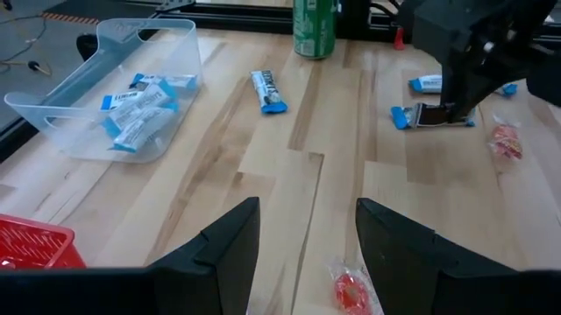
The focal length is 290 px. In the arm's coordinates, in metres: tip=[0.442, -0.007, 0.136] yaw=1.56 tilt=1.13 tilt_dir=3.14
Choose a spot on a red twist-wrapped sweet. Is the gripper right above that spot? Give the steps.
Red twist-wrapped sweet: at (351, 289)
Where the gripper would land: below the picture
Offset right in the picture ≈ 0.040 m
Offset up in the picture ≈ 0.018 m
Picture right, in the arm's axes = (cos(yaw), sin(yaw)) = (cos(1.56), sin(1.56)) = (0.011, 1.000)
Picture up, in the arm's axes = (-sin(yaw), cos(yaw)) = (-1.000, 0.011)
Move = offset right × picture right + offset up × picture up = 0.040 × (0.011, 1.000) + 0.018 × (-1.000, 0.011) = (-0.018, 0.040) m
Goal = tip + move = (0.442, -0.007) + (-0.018, 0.040) = (0.424, 0.033) m
Length of the move = √((-0.018)² + 0.040²) = 0.044 m
Lined up (within 0.02 m)? 0.044 ≥ 0.02, so no
